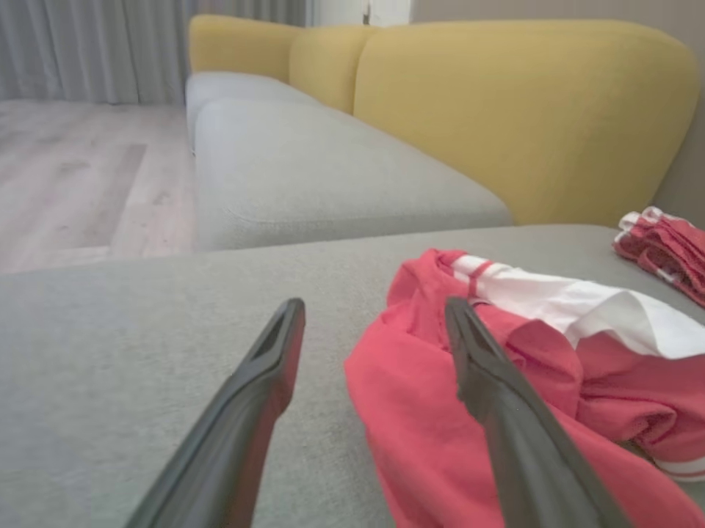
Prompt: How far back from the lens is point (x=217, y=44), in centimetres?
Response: 233 centimetres

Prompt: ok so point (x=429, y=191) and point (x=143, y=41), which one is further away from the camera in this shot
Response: Point (x=143, y=41)

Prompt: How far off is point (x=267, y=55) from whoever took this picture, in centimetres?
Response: 241 centimetres

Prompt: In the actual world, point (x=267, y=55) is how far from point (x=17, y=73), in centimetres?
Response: 193 centimetres

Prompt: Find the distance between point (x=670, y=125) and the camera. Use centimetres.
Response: 63 centimetres

